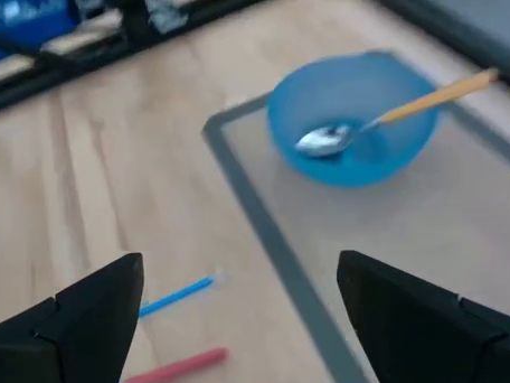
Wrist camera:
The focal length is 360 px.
<question>Is the spoon at (328, 137) still farther away than 0.57 meters along the line the tool tip is pointing? Answer yes or no.</question>
<answer>No.</answer>
<question>How far do I need to slide sideways to line up with the spoon at (328, 137), in m?</question>
<answer>Right 0.134 meters.</answer>
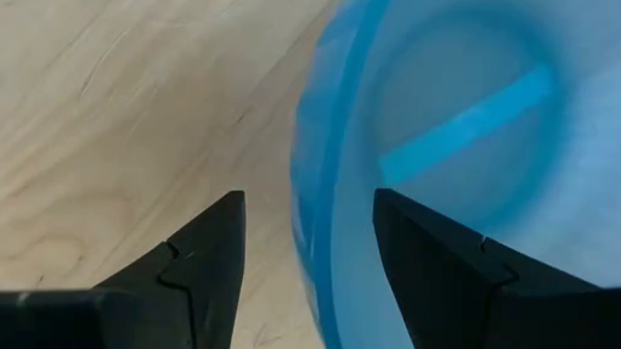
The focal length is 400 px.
<question>Is the short blue utensil at (468, 123) still farther away than 0.07 meters along the line the tool tip is pointing? Answer yes or no.</question>
<answer>No.</answer>
<question>How far do I need to slide sideways to line up with the short blue utensil at (468, 123), in m?</question>
<answer>Right 0.064 meters.</answer>
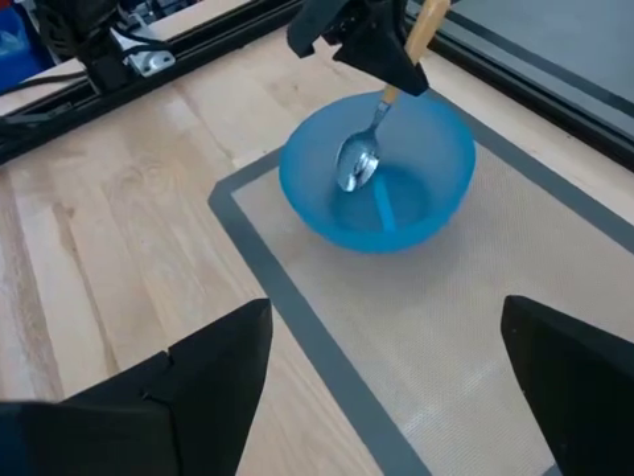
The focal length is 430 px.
<question>Is the spoon at (367, 146) still farther away than 0.2 meters along the line the tool tip is pointing? Answer yes or no.</question>
<answer>Yes.</answer>
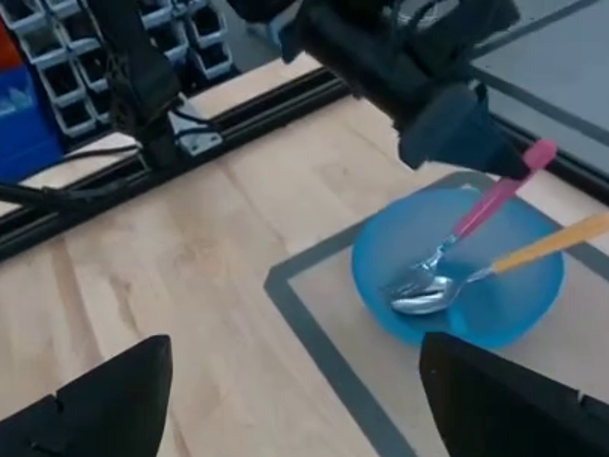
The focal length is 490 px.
<question>Is the pink-handled spoon at (472, 221) still farther away than 0.1 meters along the line the tool tip is pointing? Answer yes or no.</question>
<answer>Yes.</answer>
